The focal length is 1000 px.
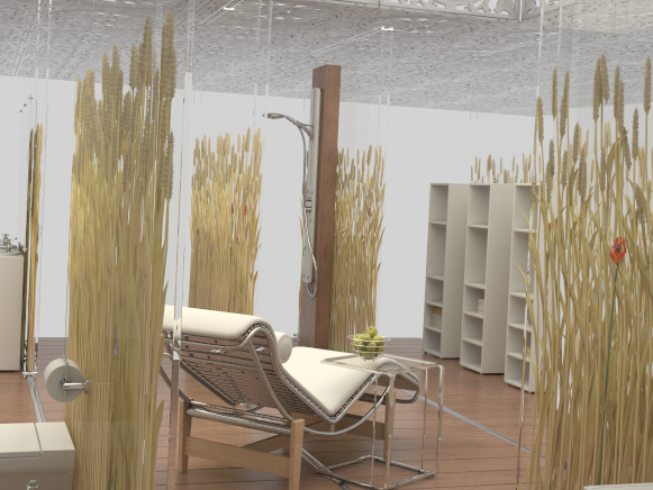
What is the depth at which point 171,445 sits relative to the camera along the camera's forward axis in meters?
2.20

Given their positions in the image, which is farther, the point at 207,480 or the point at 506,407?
the point at 506,407

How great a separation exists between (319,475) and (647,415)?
2452mm

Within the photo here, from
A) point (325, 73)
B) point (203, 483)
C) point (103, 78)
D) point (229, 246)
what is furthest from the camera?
point (325, 73)

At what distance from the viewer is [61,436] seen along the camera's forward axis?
11.4 ft

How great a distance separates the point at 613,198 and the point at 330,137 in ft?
18.5

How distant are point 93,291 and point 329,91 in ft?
17.7

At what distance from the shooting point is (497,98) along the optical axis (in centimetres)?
831

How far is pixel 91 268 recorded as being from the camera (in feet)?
10.1

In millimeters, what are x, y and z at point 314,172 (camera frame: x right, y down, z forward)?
(-104, -603, 8266)

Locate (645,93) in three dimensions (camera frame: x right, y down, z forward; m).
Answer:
(0.81, -0.38, 2.54)

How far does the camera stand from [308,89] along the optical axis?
9.02m

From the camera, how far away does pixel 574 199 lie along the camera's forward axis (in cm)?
283

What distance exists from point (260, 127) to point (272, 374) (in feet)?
7.51

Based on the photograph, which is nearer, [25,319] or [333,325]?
[25,319]

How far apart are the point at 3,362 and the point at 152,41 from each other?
17.0 ft

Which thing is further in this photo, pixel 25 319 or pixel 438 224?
pixel 438 224

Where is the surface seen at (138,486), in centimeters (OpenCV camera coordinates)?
(-41, 53, 218)

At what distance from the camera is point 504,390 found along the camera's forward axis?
715cm

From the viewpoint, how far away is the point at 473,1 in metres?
7.97

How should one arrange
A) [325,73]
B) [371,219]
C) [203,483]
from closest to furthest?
[203,483], [371,219], [325,73]

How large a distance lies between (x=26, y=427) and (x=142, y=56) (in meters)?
1.82

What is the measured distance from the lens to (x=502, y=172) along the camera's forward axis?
8189mm
